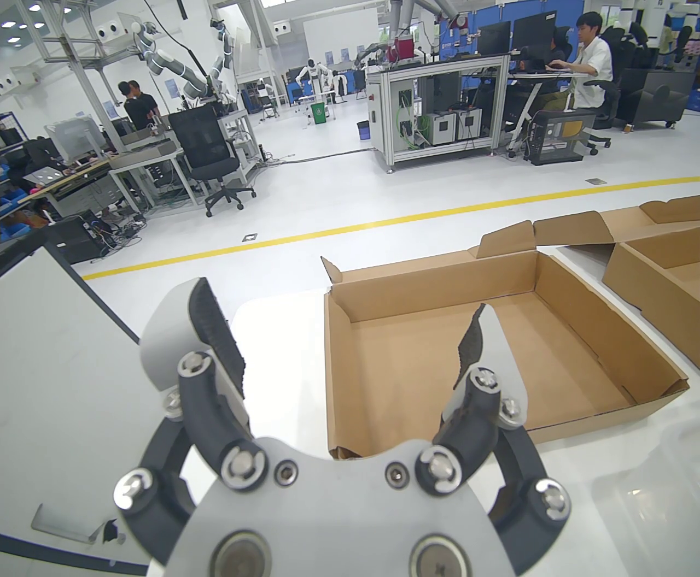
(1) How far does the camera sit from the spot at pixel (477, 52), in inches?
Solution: 108
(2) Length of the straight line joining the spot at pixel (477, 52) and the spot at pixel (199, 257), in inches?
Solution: 145
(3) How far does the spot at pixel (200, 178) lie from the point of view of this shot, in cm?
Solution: 269
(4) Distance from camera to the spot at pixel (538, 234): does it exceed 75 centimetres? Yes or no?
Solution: no
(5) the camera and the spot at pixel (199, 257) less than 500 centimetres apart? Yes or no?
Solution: yes
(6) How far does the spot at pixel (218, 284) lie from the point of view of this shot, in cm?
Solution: 189
